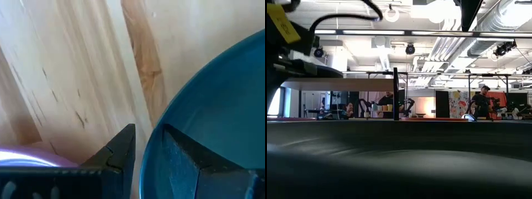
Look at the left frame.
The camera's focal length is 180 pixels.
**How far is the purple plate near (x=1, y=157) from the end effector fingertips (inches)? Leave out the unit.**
4.3

